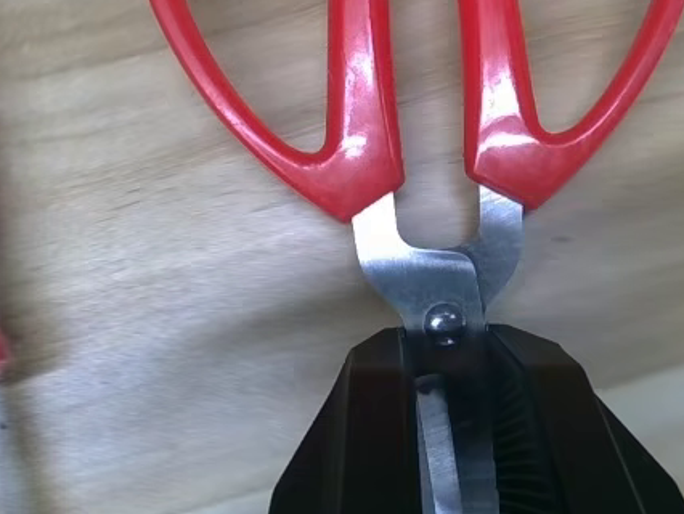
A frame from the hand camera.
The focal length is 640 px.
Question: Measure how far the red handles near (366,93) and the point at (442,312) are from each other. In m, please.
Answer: Somewhere around 0.035 meters.

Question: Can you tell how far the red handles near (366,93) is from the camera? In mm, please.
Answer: That's 96 millimeters.

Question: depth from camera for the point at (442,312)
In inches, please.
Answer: I'd estimate 3.8 inches.

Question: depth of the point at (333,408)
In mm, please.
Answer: That's 77 millimeters.

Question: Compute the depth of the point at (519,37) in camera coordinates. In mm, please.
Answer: Estimated at 96 millimeters.

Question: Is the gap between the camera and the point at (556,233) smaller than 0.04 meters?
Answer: Nope

